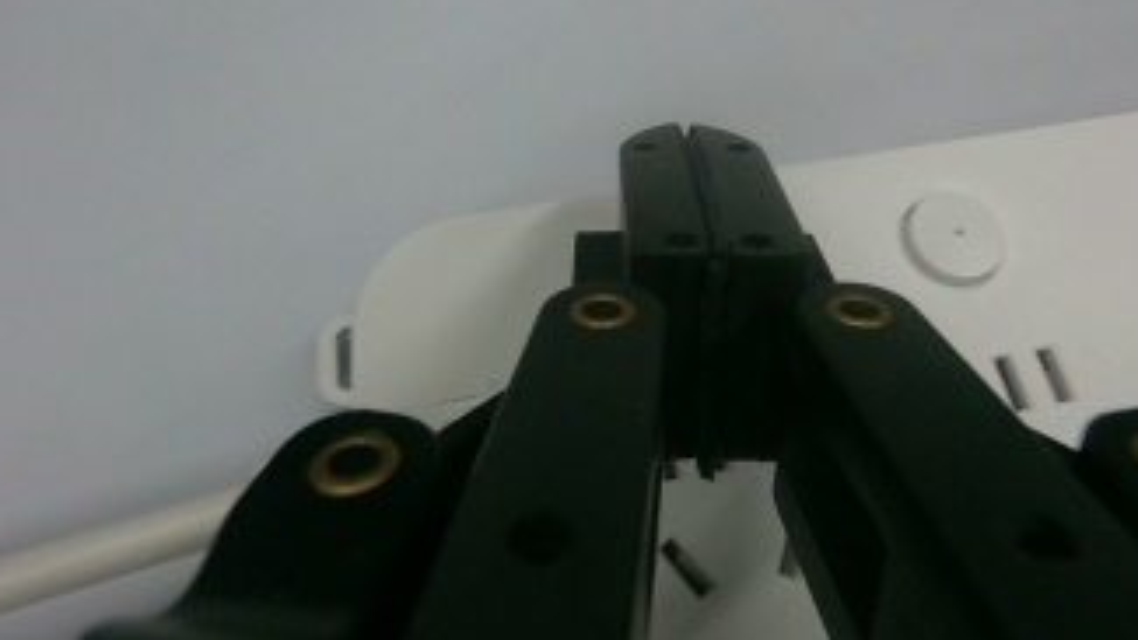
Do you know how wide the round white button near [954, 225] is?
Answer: 1.5 cm.
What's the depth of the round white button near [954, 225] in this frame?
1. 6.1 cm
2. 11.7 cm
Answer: 2. 11.7 cm
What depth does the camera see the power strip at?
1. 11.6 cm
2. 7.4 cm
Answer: 1. 11.6 cm
